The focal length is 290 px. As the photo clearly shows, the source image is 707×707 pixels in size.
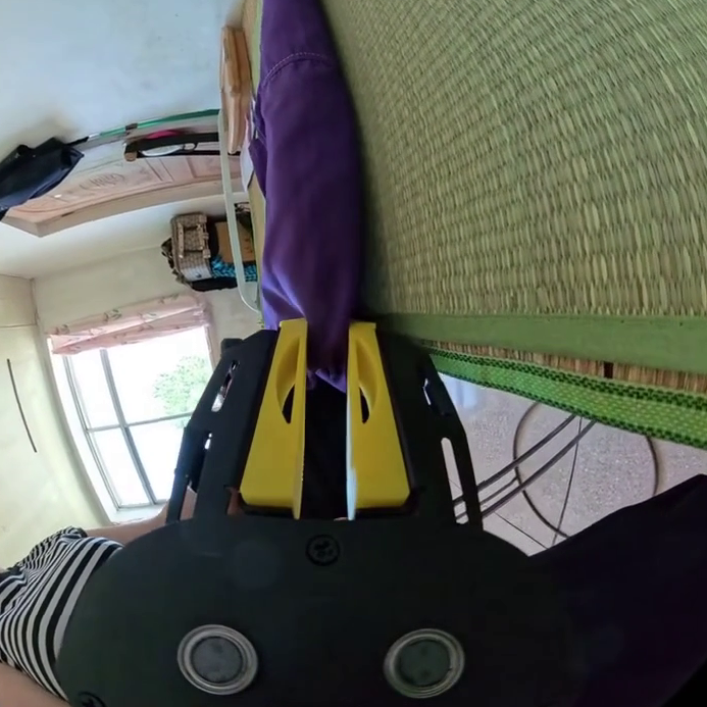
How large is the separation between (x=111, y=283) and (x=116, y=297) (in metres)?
0.192

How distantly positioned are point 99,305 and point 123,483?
276.9 cm

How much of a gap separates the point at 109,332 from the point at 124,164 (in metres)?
2.481

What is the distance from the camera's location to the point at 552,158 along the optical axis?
8.3 cm

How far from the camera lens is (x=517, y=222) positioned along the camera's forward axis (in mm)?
109

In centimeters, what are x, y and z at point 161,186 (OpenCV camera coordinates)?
(-152.8, -132.6, 173.7)

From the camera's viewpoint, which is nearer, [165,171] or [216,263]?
[165,171]

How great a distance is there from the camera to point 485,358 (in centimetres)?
15.1

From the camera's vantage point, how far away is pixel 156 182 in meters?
1.633

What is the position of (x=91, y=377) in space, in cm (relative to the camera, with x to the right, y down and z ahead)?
(-362.5, 43.0, 297.8)

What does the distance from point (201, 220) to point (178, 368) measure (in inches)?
81.94

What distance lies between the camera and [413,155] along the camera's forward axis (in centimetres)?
15.8

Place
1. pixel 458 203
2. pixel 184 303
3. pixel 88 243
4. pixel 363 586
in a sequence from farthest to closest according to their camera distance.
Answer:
pixel 184 303 > pixel 88 243 > pixel 458 203 > pixel 363 586

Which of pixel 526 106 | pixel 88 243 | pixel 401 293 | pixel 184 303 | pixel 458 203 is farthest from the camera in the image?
pixel 184 303

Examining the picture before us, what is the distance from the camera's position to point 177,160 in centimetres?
141.6

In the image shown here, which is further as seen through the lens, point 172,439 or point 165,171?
point 172,439

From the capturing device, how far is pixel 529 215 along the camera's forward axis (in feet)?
0.336

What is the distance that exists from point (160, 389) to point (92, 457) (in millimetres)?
1664

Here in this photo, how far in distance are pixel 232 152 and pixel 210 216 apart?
6.007 ft

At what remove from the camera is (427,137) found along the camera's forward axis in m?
0.142

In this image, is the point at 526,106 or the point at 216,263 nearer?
the point at 526,106

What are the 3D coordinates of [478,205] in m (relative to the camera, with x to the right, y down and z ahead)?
(0.065, -0.073, 0.127)

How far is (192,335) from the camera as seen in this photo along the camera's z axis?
10.885 feet
